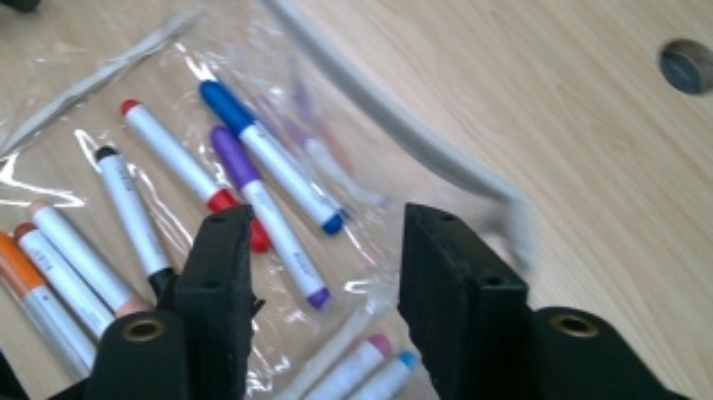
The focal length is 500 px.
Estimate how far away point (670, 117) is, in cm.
36.4
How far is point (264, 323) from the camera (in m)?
0.31
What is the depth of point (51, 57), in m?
0.35
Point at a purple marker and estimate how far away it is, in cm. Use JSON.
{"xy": [244, 173], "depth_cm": 31.5}
